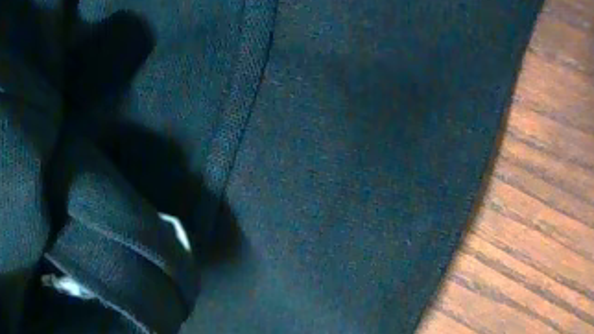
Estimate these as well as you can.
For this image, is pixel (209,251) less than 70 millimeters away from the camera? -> No
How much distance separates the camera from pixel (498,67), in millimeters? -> About 150 millimeters
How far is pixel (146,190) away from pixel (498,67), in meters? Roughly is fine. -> About 0.09 meters
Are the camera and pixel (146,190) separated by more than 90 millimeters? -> Yes
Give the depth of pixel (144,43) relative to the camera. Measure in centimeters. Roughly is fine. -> About 16 centimeters
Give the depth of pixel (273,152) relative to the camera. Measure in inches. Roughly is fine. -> About 6 inches
